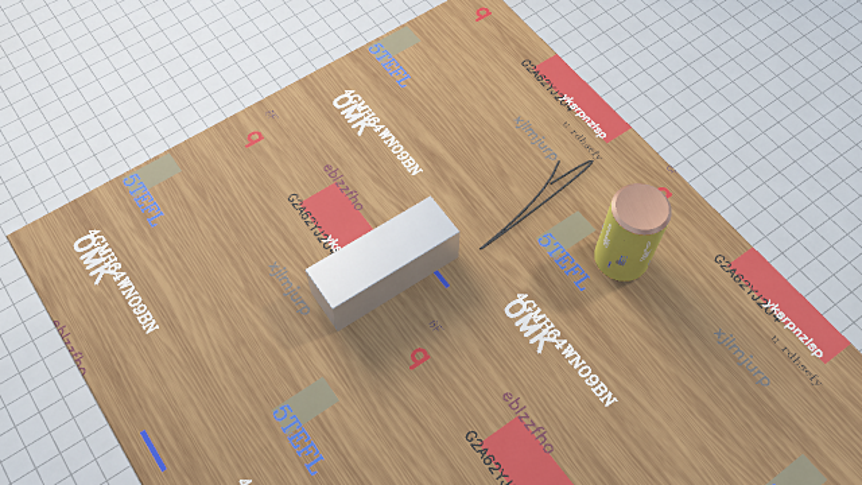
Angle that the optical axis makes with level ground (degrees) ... 61
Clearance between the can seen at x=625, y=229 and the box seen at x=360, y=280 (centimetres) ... 16.5
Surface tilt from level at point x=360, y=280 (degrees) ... 1
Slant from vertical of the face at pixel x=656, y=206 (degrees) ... 90
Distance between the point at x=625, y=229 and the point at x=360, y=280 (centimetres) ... 29.7
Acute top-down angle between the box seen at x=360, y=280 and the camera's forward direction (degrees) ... 56
